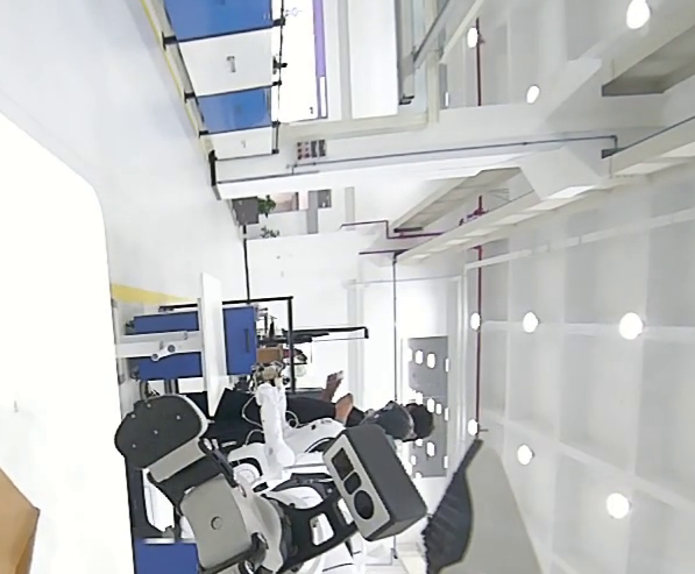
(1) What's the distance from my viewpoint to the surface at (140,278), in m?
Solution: 3.629 m
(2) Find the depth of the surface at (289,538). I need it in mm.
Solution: 387 mm
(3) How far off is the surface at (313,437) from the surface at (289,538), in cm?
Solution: 226.6 cm
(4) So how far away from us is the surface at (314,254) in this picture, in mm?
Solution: 6909 mm
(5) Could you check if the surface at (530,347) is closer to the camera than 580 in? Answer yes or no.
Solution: yes
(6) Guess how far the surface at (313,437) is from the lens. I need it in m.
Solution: 2.595 m
